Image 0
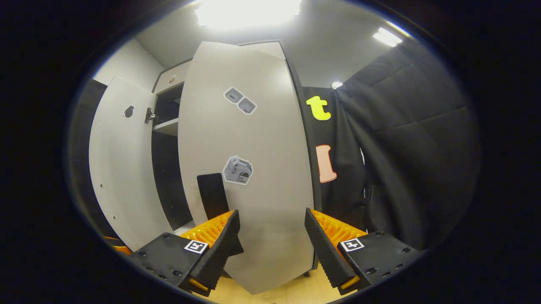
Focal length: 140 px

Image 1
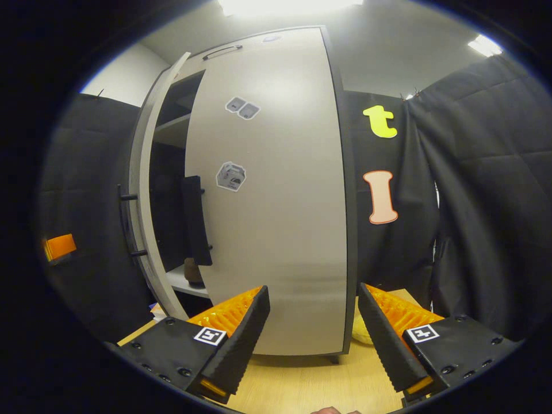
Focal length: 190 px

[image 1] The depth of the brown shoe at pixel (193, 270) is 14 inches.
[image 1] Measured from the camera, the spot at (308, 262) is 10 inches away.
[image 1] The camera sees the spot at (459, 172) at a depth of 20 inches.
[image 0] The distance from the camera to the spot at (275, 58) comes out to 11 inches.
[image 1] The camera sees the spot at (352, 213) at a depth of 10 inches.
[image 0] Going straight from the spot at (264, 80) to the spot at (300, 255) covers 21 inches.
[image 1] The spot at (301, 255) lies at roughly 10 inches from the camera.
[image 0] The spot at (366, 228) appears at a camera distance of 28 inches.
